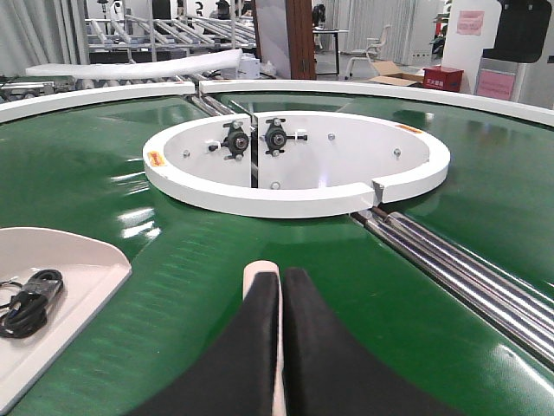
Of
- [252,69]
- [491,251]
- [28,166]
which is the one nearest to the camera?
[491,251]

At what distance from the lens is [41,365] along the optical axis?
1.297ft

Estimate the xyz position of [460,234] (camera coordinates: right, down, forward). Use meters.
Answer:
(0.275, 0.061, 0.651)

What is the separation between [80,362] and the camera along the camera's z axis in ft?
1.322

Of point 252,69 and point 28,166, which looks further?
point 252,69

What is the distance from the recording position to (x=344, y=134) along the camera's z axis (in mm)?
1151

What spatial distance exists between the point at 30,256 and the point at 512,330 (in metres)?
0.561

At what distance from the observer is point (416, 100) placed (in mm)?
1562

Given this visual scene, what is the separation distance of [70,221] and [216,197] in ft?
0.734

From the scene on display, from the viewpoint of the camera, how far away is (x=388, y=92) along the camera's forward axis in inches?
63.76

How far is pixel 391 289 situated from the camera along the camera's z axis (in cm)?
51.5

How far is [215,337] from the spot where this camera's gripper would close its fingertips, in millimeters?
342

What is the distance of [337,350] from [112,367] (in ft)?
1.252

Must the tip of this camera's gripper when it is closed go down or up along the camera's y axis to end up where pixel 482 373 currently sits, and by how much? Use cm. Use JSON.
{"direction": "down", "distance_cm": 13.6}

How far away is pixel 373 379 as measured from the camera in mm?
70

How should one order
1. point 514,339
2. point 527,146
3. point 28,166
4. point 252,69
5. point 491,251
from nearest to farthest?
point 514,339 → point 491,251 → point 28,166 → point 527,146 → point 252,69

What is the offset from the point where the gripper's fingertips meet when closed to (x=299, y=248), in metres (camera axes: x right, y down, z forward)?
(0.028, 0.045, 0.475)

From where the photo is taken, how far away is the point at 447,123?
1.260m

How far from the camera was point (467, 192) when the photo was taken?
794mm

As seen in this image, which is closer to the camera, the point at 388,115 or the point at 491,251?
the point at 491,251

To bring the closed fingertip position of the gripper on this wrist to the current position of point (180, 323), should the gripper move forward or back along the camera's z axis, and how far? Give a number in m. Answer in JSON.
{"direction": "forward", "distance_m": 0.333}

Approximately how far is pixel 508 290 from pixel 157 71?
5.560 feet

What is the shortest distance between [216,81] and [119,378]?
1386 mm

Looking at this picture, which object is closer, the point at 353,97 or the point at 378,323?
the point at 378,323

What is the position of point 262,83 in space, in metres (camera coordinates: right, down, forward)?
(-0.063, -0.428, 1.653)

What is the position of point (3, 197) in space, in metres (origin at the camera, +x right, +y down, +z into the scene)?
(-0.466, 0.005, 0.728)

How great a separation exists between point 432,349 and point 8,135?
1058 mm
